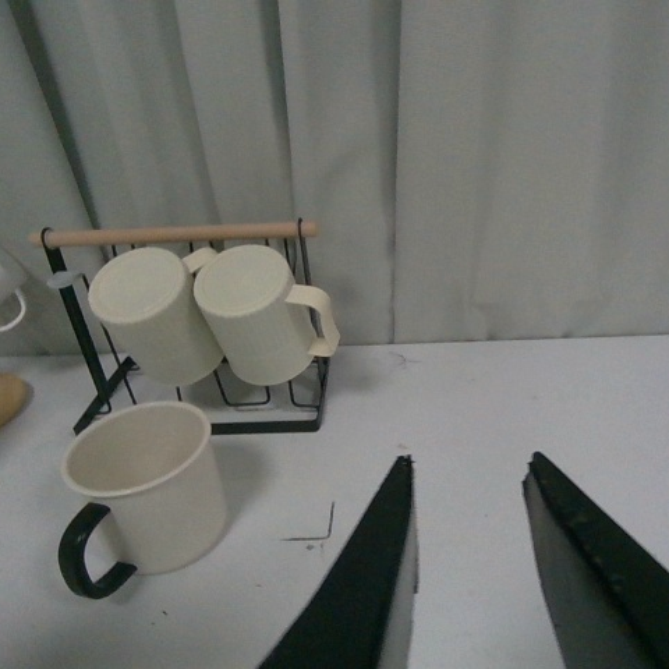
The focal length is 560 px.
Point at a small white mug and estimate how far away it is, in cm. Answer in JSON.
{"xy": [250, 298], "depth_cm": 41.2}
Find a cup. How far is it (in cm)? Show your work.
Position in the image: (144, 467)
Endpoints: (119, 411), (149, 573)
Span in pixels = √((149 − 119)² + (573 − 411)²) = 165 px
Actual span ≈ 11.4 cm
Distance from the camera = focal length × actual span / span in pixels = 560 × 11.4 / 165 = 38.7 cm
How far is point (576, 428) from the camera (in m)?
0.512
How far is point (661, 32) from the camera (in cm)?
44.9
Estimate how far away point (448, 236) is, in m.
0.547
